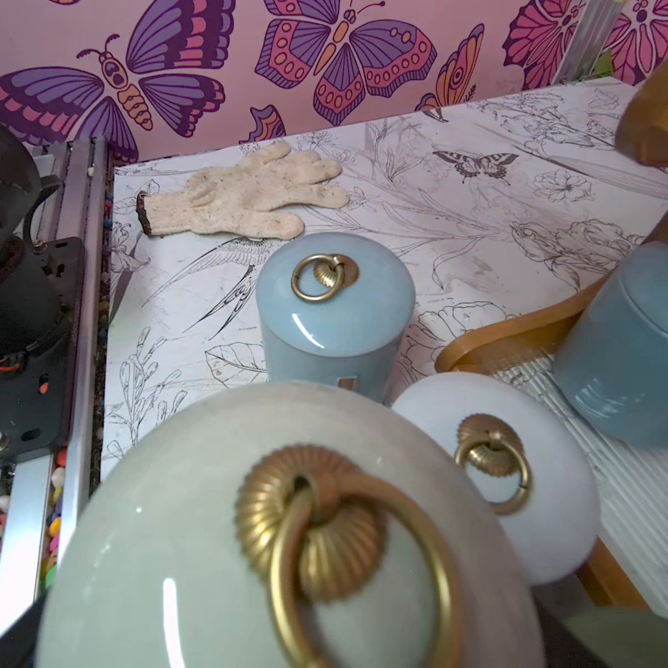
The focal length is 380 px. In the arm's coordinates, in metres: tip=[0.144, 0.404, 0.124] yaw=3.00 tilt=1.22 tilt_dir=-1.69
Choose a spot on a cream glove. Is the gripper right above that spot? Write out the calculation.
Cream glove: at (231, 198)
Going straight down, the gripper lands at: (285, 542)
Gap right in the image: about -0.061 m
Gap up in the image: about 0.319 m
Image right, in the arm's axes = (cos(yaw), sin(yaw)) = (cos(3.00), sin(3.00)) = (-0.990, 0.141)
Image up, in the arm's axes = (-sin(yaw), cos(yaw)) = (-0.141, -0.990)
Move = gap right * image right + gap up * image up = -0.061 * (-0.990, 0.141) + 0.319 * (-0.141, -0.990) = (0.015, -0.324) m
Target = tip + move = (0.144, 0.404) + (0.015, -0.324) = (0.159, 0.080) m
Length of the move = sqrt(0.015^2 + (-0.324)^2) = 0.324 m
Lined up (within 0.02 m)? 0.324 >= 0.02, so no
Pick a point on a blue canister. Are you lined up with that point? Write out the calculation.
Blue canister: at (335, 288)
Going straight down, the gripper lands at: (285, 542)
Gap right in the image: about 0.022 m
Gap up in the image: about 0.103 m
Image right, in the arm's axes = (cos(yaw), sin(yaw)) = (cos(3.00), sin(3.00)) = (-0.990, 0.141)
Image up, in the arm's axes = (-sin(yaw), cos(yaw)) = (-0.141, -0.990)
Move = gap right * image right + gap up * image up = 0.022 * (-0.990, 0.141) + 0.103 * (-0.141, -0.990) = (-0.036, -0.099) m
Target = tip + move = (0.144, 0.404) + (-0.036, -0.099) = (0.108, 0.305) m
Length of the move = sqrt((-0.036)^2 + (-0.099)^2) = 0.105 m
Lined up (within 0.02 m)? 0.105 >= 0.02, so no
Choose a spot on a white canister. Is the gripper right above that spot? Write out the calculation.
White canister: at (484, 421)
Going straight down, the gripper lands at: (285, 542)
Gap right in the image: about 0.074 m
Gap up in the image: about 0.046 m
Image right, in the arm's axes = (cos(yaw), sin(yaw)) = (cos(3.00), sin(3.00)) = (-0.990, 0.141)
Image up, in the arm's axes = (-sin(yaw), cos(yaw)) = (-0.141, -0.990)
Move = gap right * image right + gap up * image up = 0.074 * (-0.990, 0.141) + 0.046 * (-0.141, -0.990) = (-0.080, -0.035) m
Target = tip + move = (0.144, 0.404) + (-0.080, -0.035) = (0.064, 0.369) m
Length of the move = sqrt((-0.080)^2 + (-0.035)^2) = 0.087 m
Lined up (within 0.02 m)? 0.087 >= 0.02, so no
